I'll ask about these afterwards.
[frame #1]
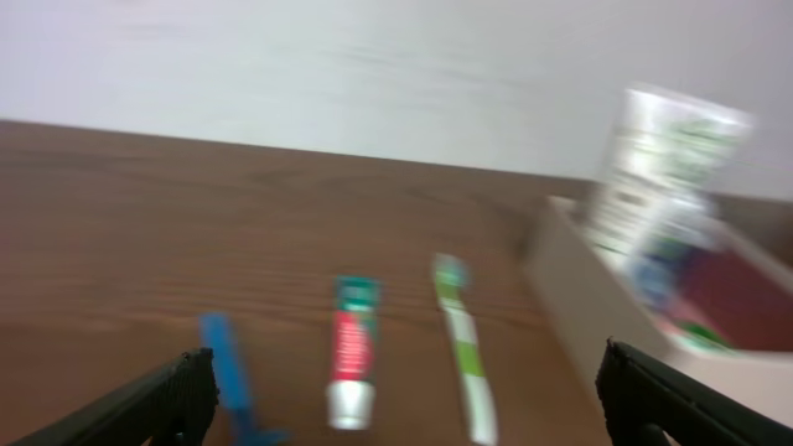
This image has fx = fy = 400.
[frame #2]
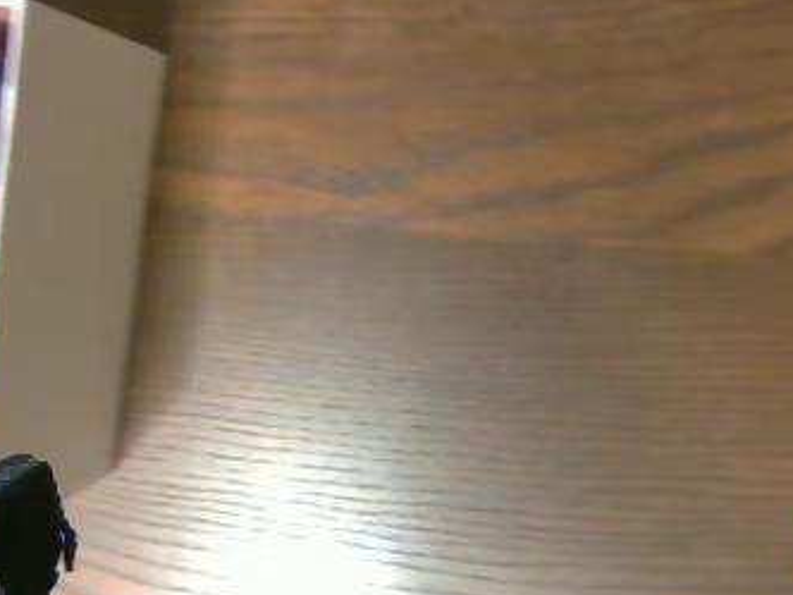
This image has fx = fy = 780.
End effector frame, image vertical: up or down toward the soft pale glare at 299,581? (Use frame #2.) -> Down
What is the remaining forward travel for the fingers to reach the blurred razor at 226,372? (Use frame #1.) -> 12.2 cm
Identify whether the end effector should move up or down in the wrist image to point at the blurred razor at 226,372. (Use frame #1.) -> Down
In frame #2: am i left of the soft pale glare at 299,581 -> No
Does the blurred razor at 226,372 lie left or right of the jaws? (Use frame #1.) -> Left
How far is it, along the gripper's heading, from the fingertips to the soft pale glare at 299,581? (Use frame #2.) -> 17.0 cm
